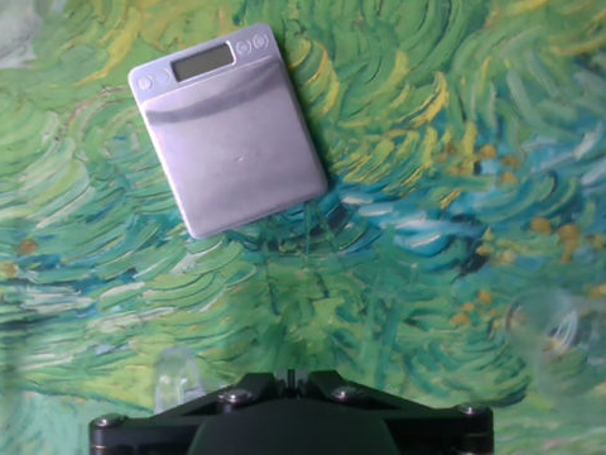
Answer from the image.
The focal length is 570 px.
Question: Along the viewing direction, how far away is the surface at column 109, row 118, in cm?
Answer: 40.8

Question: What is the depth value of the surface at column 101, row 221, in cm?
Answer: 41.4

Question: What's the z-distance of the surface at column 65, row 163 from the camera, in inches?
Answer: 16.2

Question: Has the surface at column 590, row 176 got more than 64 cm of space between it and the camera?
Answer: no

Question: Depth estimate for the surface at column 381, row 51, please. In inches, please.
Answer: 16.0

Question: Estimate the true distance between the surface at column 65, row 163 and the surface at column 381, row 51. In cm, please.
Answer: 24.1

